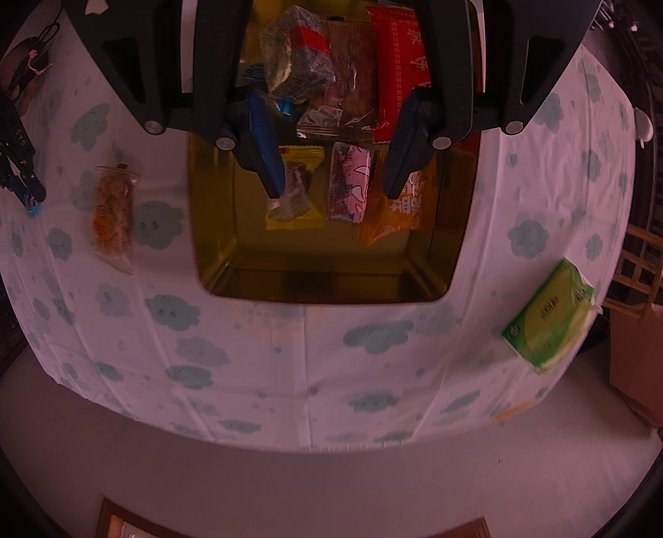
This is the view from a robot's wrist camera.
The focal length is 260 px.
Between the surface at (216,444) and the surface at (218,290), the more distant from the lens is the surface at (216,444).
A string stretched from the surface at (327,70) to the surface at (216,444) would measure 49 inches.
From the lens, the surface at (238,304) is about 9 inches away.
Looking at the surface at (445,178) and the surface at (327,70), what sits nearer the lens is the surface at (327,70).
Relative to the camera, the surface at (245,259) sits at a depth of 8 inches.
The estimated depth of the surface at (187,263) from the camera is 8 inches.
